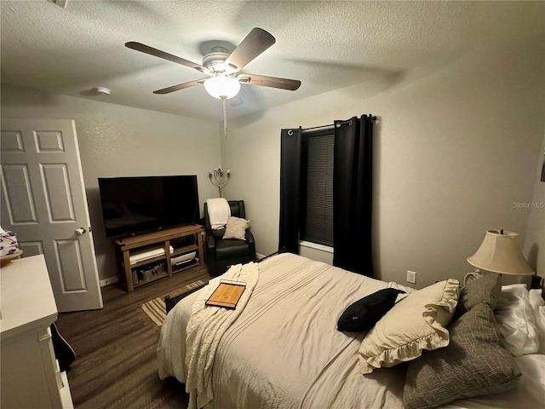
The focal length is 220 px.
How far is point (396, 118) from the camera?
2242mm

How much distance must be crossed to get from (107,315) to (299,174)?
273 centimetres

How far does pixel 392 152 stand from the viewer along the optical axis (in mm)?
2305

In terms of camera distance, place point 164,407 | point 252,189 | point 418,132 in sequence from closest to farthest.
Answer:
point 164,407
point 418,132
point 252,189

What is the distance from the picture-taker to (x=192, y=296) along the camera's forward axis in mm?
1607

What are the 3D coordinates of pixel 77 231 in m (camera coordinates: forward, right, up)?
(2.29, -2.02, -0.28)

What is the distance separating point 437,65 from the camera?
1959mm

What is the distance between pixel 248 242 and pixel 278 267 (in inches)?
48.7

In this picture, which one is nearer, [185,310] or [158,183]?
[185,310]

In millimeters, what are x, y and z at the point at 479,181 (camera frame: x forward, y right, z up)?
(1883, 1754, 192)

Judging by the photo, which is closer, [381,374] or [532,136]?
[381,374]

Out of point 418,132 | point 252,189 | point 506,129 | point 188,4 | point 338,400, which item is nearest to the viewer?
point 338,400

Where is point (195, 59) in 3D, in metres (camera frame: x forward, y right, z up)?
(1.83, -0.63, 1.20)

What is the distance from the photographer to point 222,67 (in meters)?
1.65

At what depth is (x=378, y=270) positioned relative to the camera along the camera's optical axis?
8.44 ft

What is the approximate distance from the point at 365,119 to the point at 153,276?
331 cm

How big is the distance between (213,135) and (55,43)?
2528mm

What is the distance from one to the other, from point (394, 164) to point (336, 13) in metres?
1.51

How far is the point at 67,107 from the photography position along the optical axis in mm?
2611

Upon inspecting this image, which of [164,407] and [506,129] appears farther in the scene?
[506,129]

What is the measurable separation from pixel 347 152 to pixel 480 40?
4.15 ft

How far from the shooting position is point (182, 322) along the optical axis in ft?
4.79

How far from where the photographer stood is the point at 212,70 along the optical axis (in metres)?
1.65
